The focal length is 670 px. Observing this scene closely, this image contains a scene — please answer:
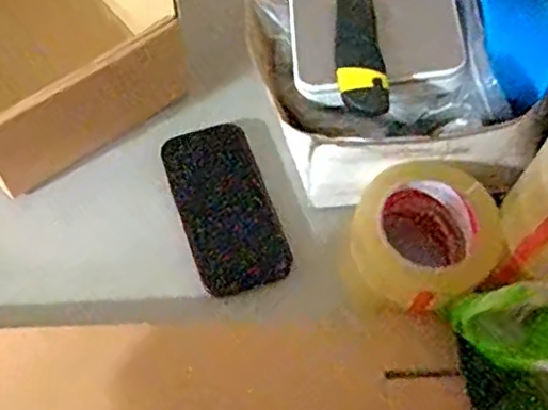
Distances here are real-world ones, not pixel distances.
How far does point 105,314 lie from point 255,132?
0.799ft

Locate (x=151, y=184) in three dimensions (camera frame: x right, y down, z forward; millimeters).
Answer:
(-124, -21, 682)

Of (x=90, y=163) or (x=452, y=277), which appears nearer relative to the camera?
(x=452, y=277)

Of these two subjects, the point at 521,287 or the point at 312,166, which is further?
the point at 312,166

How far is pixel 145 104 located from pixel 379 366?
330 mm

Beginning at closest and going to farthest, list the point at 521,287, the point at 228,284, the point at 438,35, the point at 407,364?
the point at 521,287, the point at 407,364, the point at 228,284, the point at 438,35

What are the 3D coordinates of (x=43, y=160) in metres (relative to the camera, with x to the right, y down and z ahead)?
(-0.220, -0.043, 0.634)

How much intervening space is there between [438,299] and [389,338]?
0.162 feet

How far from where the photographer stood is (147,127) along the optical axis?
0.660 metres

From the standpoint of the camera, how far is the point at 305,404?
529 millimetres

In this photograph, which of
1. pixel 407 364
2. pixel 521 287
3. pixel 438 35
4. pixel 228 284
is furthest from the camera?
pixel 438 35

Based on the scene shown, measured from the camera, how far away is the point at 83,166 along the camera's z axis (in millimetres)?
644

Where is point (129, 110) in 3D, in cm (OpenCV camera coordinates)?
(-14.2, -9.3, 65.4)

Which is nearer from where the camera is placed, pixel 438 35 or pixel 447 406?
pixel 447 406

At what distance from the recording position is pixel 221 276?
587 mm

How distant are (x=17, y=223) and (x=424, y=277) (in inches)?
14.75

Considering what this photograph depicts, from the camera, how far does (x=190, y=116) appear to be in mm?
673

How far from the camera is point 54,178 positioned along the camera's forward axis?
63.6cm

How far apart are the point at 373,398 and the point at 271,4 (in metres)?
0.364

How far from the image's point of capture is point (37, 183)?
63.2 cm

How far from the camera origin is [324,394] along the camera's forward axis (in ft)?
1.741

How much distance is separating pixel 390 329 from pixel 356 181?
0.124m

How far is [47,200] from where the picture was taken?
63.7cm
